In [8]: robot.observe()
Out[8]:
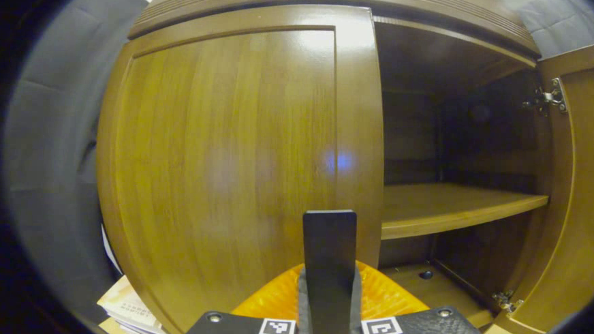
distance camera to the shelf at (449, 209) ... 20.1 centimetres
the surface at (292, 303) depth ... 9.2 centimetres
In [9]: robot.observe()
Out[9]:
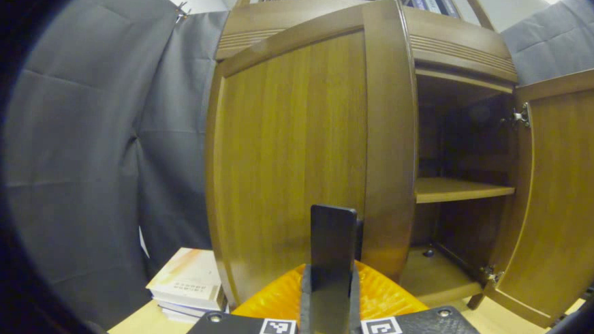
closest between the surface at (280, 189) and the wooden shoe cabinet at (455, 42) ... the surface at (280, 189)
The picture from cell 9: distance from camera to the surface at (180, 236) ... 94.1 centimetres
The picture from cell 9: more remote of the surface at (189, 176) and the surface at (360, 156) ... the surface at (189, 176)
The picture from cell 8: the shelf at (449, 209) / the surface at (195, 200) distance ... 26.6 centimetres
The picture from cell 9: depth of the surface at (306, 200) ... 17.7 centimetres
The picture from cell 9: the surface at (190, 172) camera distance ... 94.1 centimetres
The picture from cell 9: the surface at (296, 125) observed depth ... 18.1 centimetres
